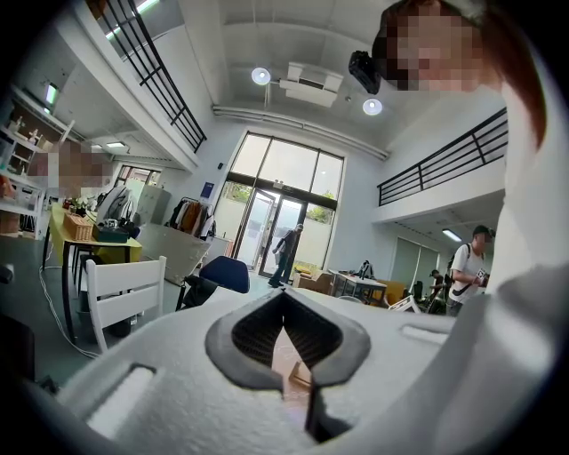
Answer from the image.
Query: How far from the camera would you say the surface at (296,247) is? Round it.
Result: 150 in
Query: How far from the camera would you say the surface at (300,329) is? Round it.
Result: 4 in
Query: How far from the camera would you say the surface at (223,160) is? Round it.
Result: 144 in
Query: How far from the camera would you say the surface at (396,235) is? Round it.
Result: 150 in
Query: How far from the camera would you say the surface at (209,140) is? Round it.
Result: 146 in
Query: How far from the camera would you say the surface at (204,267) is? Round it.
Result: 41 in
